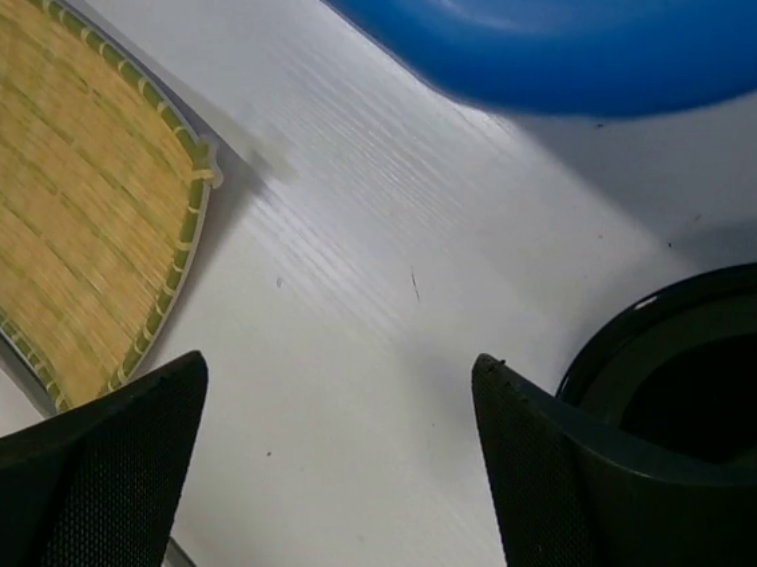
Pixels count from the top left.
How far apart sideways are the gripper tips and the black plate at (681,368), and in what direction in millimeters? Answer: For the black plate at (681,368): 120 millimetres to the right.
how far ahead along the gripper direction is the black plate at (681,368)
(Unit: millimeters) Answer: 19 millimetres in the pointing direction.
